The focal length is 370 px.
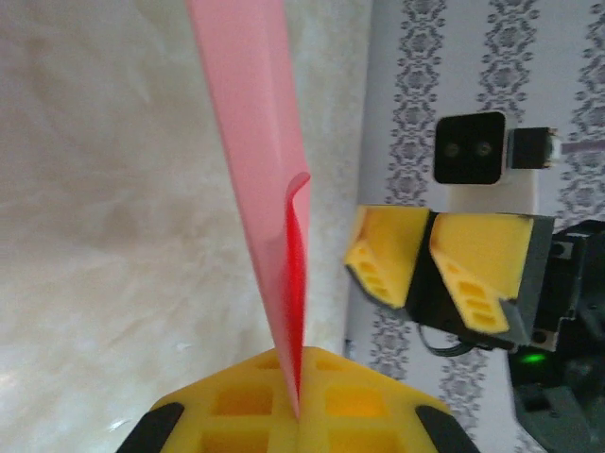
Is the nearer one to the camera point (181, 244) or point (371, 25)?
point (181, 244)

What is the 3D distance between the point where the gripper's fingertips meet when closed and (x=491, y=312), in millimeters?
97

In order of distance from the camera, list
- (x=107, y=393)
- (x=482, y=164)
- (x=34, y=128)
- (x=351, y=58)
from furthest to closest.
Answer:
(x=351, y=58) → (x=482, y=164) → (x=107, y=393) → (x=34, y=128)

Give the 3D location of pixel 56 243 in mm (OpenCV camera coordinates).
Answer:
(-95, 6, 145)

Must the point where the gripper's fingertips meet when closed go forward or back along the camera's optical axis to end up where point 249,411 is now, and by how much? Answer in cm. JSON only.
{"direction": "back", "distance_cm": 2.1}

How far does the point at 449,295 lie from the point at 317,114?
0.855 feet

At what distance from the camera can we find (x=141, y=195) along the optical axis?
0.18 metres

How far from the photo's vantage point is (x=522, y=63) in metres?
0.57

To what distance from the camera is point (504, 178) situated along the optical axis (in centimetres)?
20.5

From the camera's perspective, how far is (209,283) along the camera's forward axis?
24.8 cm

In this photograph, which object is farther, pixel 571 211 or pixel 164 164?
pixel 571 211

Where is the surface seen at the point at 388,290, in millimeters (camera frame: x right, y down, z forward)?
(47, 30, 187)

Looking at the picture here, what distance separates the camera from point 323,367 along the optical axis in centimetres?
8.0

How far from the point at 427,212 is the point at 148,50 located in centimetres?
16.4

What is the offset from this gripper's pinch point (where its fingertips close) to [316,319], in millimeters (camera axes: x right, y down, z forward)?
(25, 82, 388)

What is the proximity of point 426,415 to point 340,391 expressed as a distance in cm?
1.7

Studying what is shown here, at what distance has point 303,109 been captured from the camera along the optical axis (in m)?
0.36

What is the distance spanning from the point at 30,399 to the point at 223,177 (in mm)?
156

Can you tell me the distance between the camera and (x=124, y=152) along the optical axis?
17.1 centimetres

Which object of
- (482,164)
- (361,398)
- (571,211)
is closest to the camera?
(361,398)

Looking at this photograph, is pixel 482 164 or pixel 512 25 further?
pixel 512 25

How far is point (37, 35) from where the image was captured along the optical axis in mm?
130

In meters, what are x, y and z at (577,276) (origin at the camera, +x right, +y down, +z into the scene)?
(0.136, 0.022, 0.178)

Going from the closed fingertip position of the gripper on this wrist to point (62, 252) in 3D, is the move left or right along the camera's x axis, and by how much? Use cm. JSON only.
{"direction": "left", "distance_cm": 9.5}

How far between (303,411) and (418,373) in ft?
2.30

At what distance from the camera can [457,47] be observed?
597 millimetres

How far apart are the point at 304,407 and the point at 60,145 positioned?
0.14 meters
